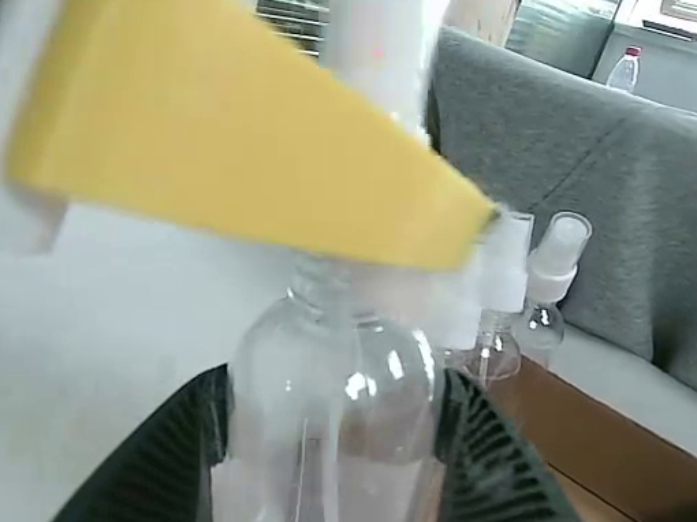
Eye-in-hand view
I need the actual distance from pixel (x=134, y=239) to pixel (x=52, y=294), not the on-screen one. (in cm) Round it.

About 9 centimetres.

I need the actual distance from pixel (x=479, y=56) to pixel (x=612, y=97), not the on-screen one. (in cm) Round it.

About 10 centimetres.

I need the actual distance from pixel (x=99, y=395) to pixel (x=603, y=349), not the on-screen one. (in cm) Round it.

About 37 centimetres.

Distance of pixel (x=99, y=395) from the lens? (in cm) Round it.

About 30 centimetres.

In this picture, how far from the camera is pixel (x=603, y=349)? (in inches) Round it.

About 19 inches.

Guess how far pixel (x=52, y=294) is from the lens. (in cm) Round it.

About 37 centimetres.

